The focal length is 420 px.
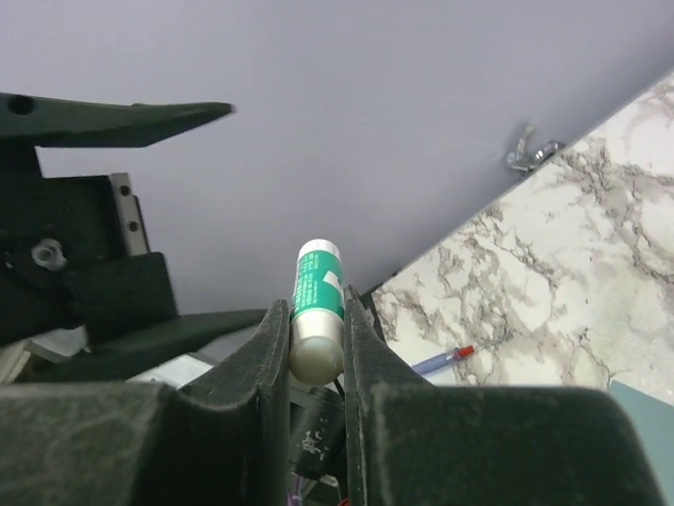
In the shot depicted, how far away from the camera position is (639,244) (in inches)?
17.06

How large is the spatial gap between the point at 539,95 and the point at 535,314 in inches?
12.55

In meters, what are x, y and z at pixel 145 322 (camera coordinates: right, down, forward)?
(-0.103, 0.037, 0.223)

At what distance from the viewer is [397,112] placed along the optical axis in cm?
56.5

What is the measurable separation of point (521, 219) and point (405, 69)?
9.89 inches

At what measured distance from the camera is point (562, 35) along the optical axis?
539 millimetres

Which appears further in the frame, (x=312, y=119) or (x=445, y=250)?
(x=445, y=250)

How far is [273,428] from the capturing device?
75 millimetres

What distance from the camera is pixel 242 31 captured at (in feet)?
1.577

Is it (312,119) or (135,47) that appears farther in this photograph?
(312,119)

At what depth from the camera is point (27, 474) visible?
0.097 ft

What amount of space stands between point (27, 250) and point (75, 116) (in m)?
0.068

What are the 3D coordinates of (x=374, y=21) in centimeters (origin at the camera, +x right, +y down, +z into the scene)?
(4.5, -27.6, 49.7)

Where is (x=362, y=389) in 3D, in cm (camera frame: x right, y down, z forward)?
(0.4, 2.4, 7.3)

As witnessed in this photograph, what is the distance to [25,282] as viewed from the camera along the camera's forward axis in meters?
0.192

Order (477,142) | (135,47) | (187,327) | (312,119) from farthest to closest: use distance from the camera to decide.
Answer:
(477,142)
(312,119)
(135,47)
(187,327)

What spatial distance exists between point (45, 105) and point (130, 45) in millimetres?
368

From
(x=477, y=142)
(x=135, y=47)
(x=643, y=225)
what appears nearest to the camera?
(x=643, y=225)

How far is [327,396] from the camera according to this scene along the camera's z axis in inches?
17.01

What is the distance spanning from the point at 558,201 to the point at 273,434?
0.559m

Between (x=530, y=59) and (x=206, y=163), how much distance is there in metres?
0.456

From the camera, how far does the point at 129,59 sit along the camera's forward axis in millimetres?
479

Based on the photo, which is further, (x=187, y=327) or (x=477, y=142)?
(x=477, y=142)
